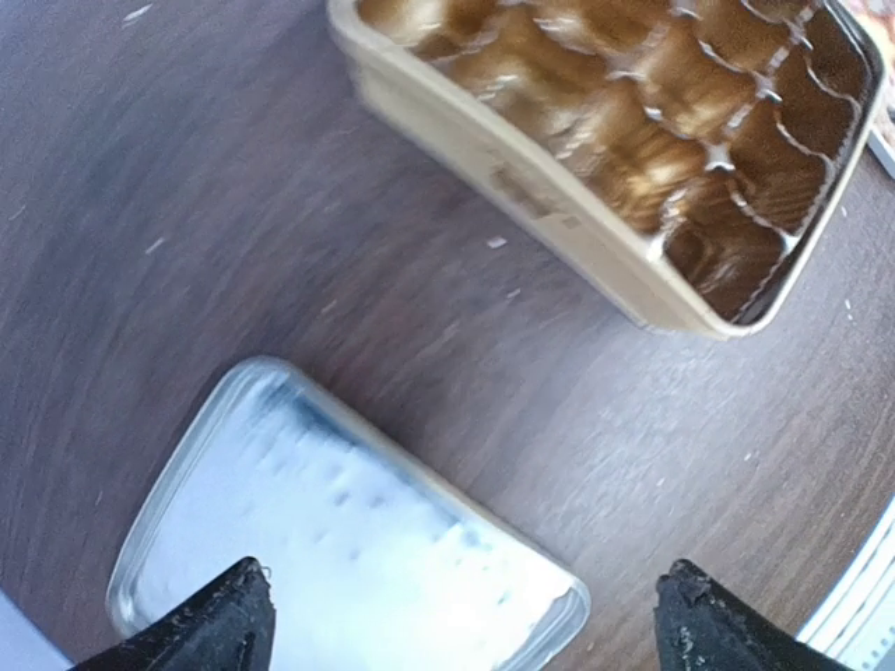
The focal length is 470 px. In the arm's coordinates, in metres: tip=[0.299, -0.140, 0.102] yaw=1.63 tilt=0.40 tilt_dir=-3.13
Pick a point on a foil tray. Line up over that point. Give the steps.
Foil tray: pixel (396, 576)
Going straight down, the gripper lands at: (460, 473)
Offset right in the picture ≈ -0.028 m
Offset up in the picture ≈ -0.048 m
Picture right, in the arm's axes = (cos(yaw), sin(yaw)) = (cos(1.63), sin(1.63)) = (-0.059, 0.998)
Picture up, in the arm's axes = (-sin(yaw), cos(yaw)) = (-0.998, -0.059)
Move = offset right * picture right + offset up * picture up = -0.028 * (-0.059, 0.998) + (-0.048) * (-0.998, -0.059) = (0.050, -0.025) m
New position = tip + move = (0.299, -0.140) + (0.050, -0.025) = (0.349, -0.165) m
Distance to move = sqrt(0.050^2 + (-0.025)^2) = 0.056 m
Lined up to begin with (within 0.02 m)? 0.056 >= 0.02, so no
